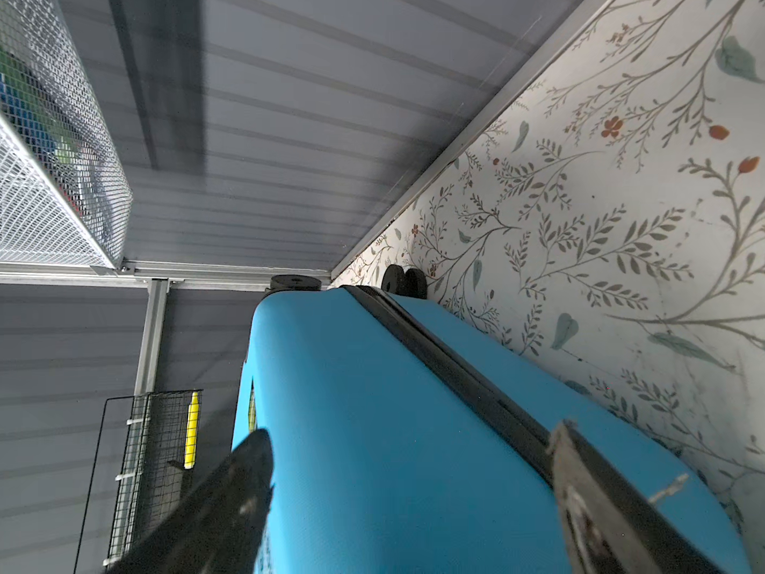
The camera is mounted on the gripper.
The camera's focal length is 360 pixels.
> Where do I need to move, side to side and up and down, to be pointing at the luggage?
left 2 mm / down 50 mm
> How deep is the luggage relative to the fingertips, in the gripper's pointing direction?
20 mm
